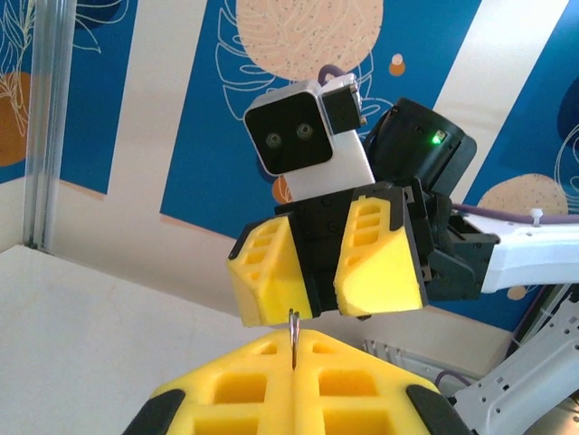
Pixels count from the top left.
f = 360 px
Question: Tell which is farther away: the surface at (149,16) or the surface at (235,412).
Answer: the surface at (149,16)

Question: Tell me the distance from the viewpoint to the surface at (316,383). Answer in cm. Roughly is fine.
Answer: around 7 centimetres

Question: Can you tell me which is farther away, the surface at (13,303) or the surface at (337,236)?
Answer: the surface at (13,303)

